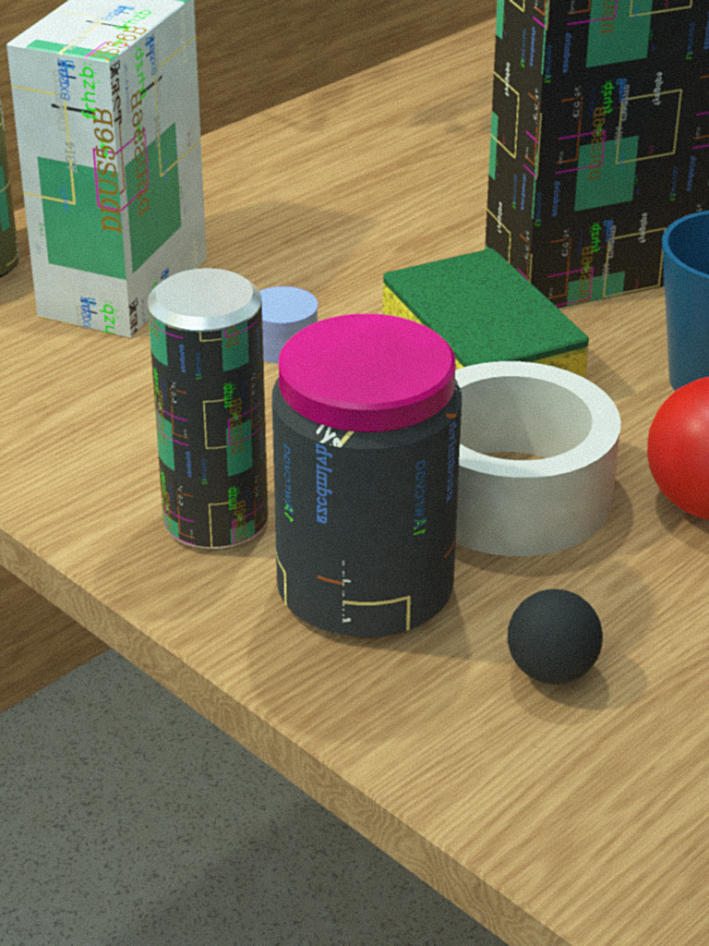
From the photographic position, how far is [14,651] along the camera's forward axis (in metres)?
1.79

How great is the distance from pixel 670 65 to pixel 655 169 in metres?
0.06

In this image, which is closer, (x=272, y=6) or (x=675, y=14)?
(x=675, y=14)

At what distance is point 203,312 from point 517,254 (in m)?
0.31

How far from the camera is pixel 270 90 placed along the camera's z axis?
5.622ft

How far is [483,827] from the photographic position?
0.77 metres

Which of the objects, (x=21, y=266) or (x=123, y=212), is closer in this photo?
(x=123, y=212)

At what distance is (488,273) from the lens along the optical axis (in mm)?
1061

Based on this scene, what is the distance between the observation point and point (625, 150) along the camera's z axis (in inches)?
41.69

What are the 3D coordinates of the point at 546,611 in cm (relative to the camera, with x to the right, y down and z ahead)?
(8.5, 6.1, 81.4)

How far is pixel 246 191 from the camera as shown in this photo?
1.23 m

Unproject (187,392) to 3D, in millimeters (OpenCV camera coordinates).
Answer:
(-77, -38, 857)

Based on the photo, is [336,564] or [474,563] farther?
[474,563]

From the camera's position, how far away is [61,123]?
101.0 cm

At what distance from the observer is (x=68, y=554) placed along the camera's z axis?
2.992 ft

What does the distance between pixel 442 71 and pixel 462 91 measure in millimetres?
39

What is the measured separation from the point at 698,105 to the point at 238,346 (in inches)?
14.29
